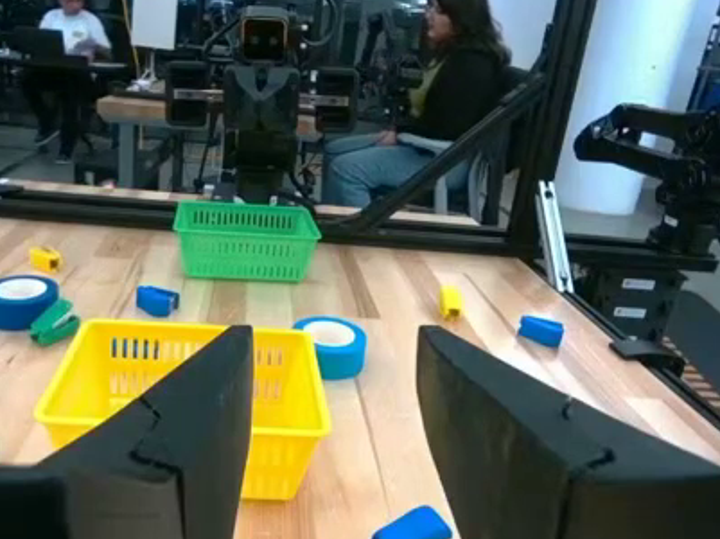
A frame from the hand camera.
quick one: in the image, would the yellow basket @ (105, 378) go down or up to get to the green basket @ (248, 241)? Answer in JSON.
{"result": "up"}
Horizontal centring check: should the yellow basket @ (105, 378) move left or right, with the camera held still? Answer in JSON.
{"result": "right"}
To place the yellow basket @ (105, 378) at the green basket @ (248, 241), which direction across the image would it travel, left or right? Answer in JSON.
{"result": "right"}
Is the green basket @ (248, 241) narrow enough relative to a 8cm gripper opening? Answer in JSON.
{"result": false}
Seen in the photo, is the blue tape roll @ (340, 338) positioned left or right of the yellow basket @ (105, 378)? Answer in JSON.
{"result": "right"}
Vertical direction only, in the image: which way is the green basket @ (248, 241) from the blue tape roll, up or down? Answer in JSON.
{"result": "up"}
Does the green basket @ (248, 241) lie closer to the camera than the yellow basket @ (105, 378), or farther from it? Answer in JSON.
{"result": "farther"}
